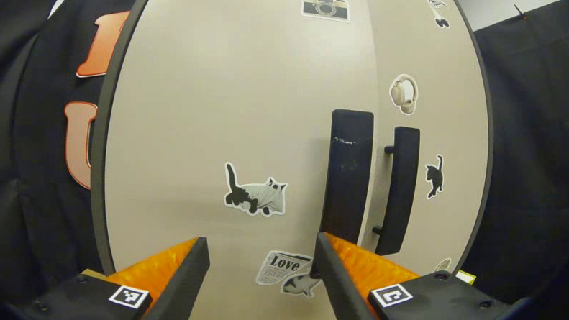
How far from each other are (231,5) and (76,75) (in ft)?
2.089

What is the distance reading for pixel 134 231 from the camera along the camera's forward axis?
0.189 metres

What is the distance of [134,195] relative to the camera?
0.616ft

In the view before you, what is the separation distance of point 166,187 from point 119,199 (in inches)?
2.32

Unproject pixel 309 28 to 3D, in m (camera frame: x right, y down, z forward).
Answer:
(0.030, -0.153, 0.202)

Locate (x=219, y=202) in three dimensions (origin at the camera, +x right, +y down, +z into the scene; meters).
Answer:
(-0.057, 0.044, 0.197)

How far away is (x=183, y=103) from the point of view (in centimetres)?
19.0

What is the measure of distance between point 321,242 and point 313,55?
18.6cm

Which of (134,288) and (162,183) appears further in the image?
(162,183)

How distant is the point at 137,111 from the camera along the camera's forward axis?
0.184 meters

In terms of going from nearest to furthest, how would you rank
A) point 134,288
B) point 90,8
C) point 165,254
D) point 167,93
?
point 134,288
point 165,254
point 167,93
point 90,8

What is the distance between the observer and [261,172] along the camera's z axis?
0.201 m

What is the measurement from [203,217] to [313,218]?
0.329 feet

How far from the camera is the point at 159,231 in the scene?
0.192 meters

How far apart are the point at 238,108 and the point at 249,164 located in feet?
0.186

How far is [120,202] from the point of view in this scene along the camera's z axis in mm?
186

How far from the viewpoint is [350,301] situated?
0.079 metres

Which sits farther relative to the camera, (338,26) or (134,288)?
(338,26)

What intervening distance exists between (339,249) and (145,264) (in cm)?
11.2

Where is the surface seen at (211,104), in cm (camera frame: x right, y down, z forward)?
(-6.5, -5.6, 19.3)

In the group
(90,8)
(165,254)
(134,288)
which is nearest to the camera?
(134,288)

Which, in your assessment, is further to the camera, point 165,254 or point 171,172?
point 171,172

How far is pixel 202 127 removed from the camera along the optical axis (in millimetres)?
193
